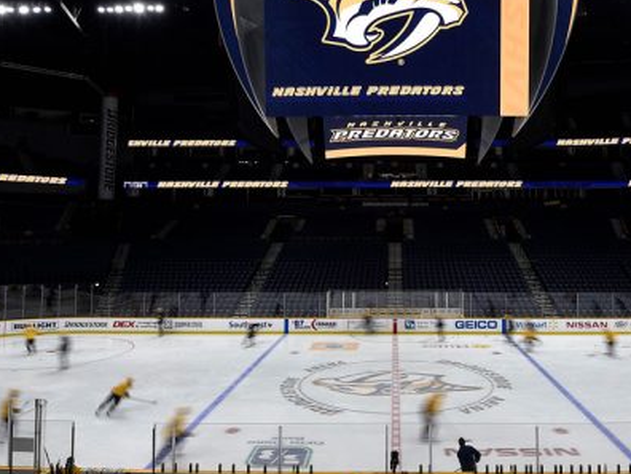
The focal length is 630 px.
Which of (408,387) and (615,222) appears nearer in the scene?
(408,387)

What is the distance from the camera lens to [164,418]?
1784 cm

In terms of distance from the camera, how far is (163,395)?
2067 centimetres

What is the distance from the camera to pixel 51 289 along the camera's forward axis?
36238mm

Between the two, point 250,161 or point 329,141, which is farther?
point 250,161

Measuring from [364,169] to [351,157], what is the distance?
27.0m

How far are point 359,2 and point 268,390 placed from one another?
12.6 metres

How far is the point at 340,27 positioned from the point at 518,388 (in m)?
12.8

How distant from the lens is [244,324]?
113 feet

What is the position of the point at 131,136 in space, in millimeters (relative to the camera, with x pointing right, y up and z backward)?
(-14506, 8127, -51858)

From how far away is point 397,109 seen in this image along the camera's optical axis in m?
19.3

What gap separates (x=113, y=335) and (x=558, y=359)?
22.3m

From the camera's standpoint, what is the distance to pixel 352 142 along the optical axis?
75.4 ft

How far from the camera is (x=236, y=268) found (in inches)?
1657

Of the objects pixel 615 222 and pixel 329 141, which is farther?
pixel 615 222

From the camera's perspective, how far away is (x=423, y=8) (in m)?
18.3

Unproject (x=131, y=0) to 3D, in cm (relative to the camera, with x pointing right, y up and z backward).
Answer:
(-964, 1254, -3386)

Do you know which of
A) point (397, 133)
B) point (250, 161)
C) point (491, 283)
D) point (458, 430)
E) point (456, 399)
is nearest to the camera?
point (458, 430)

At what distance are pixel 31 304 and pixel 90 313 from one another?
112 inches

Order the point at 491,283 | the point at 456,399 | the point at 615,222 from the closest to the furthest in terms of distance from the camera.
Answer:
the point at 456,399
the point at 491,283
the point at 615,222

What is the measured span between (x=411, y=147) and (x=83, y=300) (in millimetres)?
21392

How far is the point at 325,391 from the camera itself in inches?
806

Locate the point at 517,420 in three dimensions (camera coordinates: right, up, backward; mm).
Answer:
(5381, -4860, -16511)
